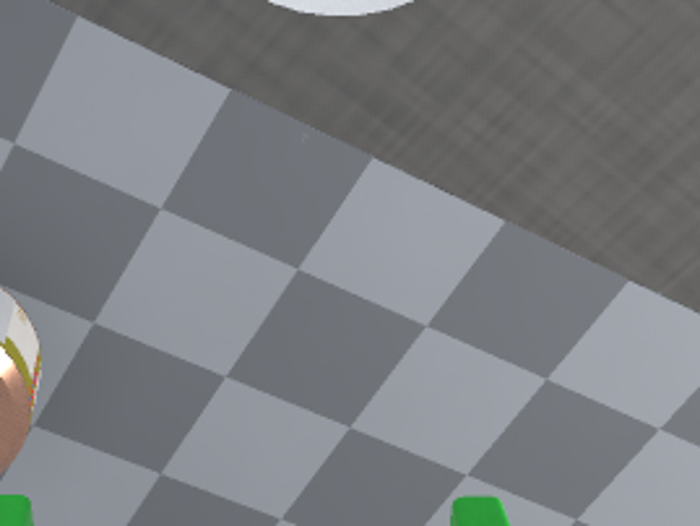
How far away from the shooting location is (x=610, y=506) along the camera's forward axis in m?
0.456

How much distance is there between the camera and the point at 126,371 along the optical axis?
1.287 ft

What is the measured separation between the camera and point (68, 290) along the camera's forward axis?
37.0cm

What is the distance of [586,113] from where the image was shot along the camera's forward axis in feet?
1.169
